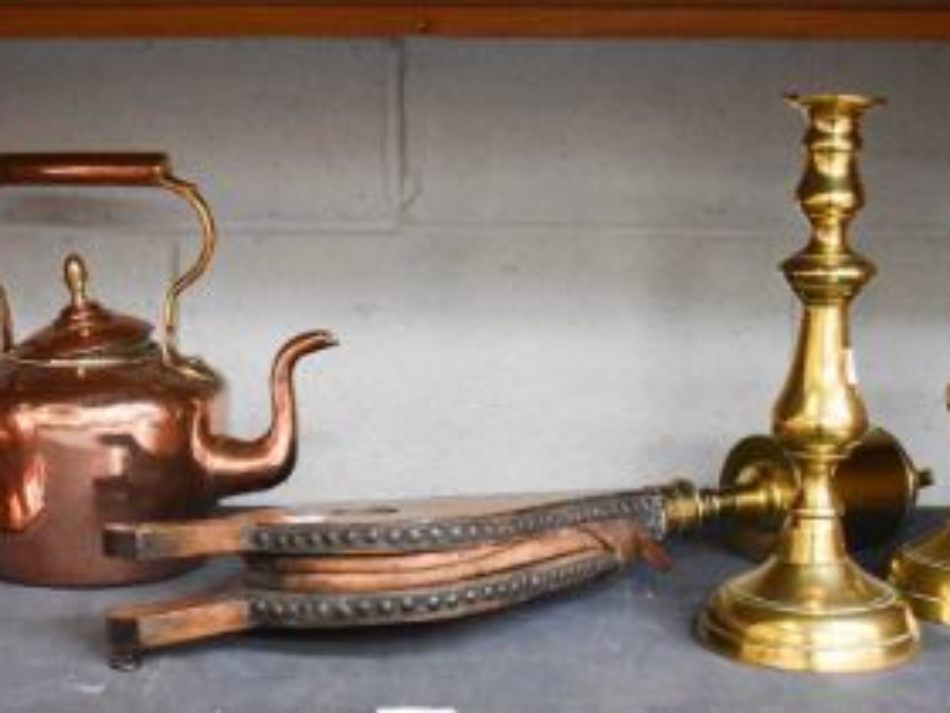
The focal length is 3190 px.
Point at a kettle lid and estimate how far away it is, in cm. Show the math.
Pixel: (86, 327)
Edge pixels: (25, 337), (150, 331)
Apparent size = √((150 - 25)² + (337 - 331)²) = 125 px
Physical size ≈ 7.0 cm
Distance from the camera = focal length × physical size / apparent size = 3190 × 7.0 / 125 = 178.6 cm
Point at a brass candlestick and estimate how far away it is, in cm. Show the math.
Pixel: (819, 436)
Edge pixels: (805, 667), (832, 96)
Apparent size = √((832 - 805)² + (667 - 96)²) = 572 px
Physical size ≈ 30.0 cm
Distance from the camera = focal length × physical size / apparent size = 3190 × 30.0 / 572 = 167.3 cm
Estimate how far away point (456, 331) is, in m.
2.028
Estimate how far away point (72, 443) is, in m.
1.753
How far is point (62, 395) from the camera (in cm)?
175.3
